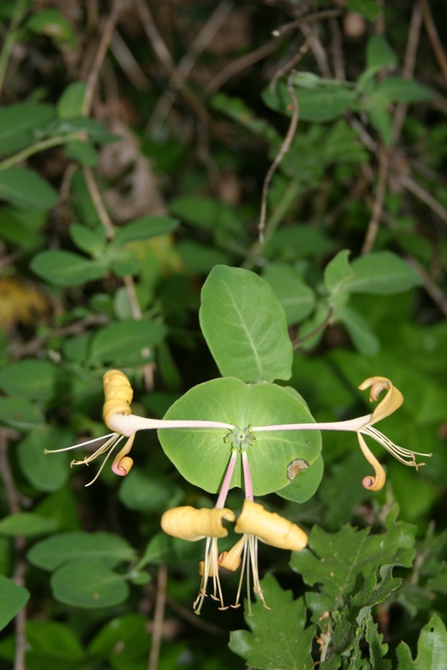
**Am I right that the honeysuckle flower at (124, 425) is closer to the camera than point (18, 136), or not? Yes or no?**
Yes.

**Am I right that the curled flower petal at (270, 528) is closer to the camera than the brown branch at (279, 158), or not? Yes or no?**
Yes.

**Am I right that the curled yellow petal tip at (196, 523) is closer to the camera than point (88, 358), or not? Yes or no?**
Yes.

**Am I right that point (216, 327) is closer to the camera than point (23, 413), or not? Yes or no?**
Yes.

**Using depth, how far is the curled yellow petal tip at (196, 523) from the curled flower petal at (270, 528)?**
About 0.018 m.

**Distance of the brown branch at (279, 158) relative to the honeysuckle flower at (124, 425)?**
About 0.151 m.

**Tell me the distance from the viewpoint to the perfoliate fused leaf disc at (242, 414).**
About 0.270 m.

